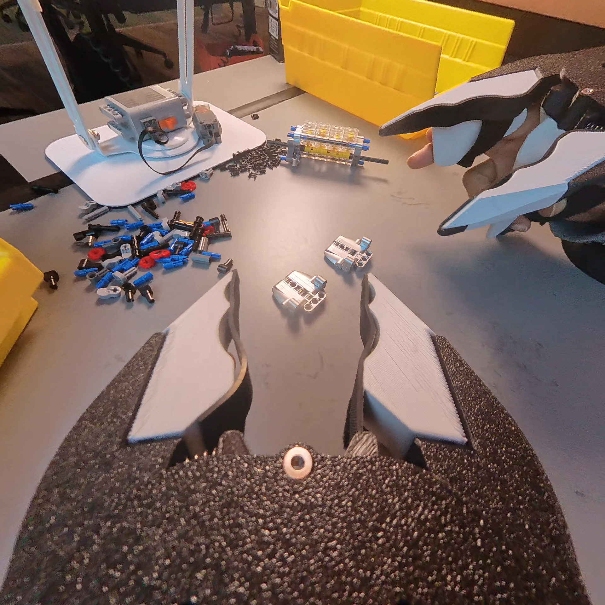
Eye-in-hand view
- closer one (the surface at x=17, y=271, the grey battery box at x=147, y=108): The surface at x=17, y=271
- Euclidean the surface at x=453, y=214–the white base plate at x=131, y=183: 311 mm
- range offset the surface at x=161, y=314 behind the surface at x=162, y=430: 136 mm
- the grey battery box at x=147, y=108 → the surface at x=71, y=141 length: 113 mm
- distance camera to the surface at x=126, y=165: 290 mm
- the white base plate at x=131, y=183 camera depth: 274 mm
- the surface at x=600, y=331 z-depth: 215 mm
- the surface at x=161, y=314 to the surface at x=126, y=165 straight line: 210 mm
